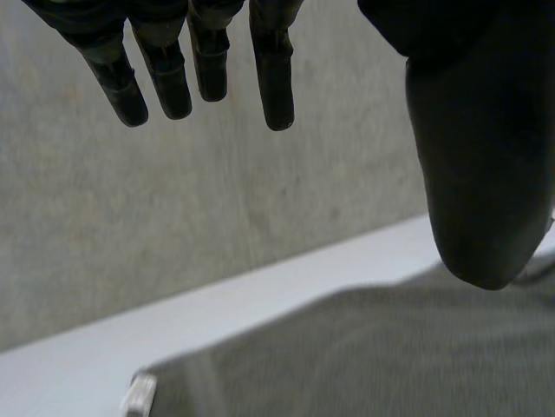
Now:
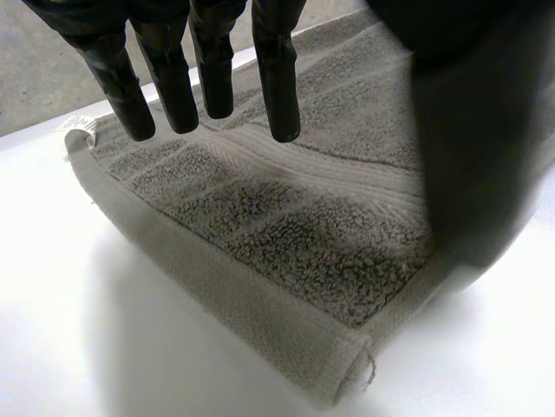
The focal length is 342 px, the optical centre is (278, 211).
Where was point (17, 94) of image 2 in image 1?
[173, 270]
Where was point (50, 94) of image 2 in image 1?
[195, 270]
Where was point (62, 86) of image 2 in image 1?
[206, 264]
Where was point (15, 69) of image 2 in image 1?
[176, 252]
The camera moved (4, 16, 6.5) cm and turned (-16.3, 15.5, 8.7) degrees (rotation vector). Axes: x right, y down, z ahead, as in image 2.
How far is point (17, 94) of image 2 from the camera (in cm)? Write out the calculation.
In image 1: (173, 270)
Lens distortion: small
Without the rotation = (173, 270) rotated by (16.3, -15.5, -8.7) degrees = (66, 198)
Shift in y = 198 − 94 = 104 px
Pixels from centre = 198 − 211 = -13 px
Depth = (focal length × move down − pixels from centre × move ahead) / shift = (342 × 16 − (-13) × 6.5) / 104 = (5472 − (-84.5)) / 104 = 5556.5 / 104 = 53.4 cm
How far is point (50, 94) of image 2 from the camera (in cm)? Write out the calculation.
In image 1: (195, 270)
Lens distortion: small
Without the rotation = (195, 270) rotated by (16.3, -15.5, -8.7) degrees = (93, 193)
Shift in y = 193 − 94 = 99 px
Pixels from centre = 193 − 211 = -18 px
Depth = (focal length × move down − pixels from centre × move ahead) / shift = (342 × 16 − (-18) × 6.5) / 99 = (5472 − (-117)) / 99 = 5589 / 99 = 56.5 cm
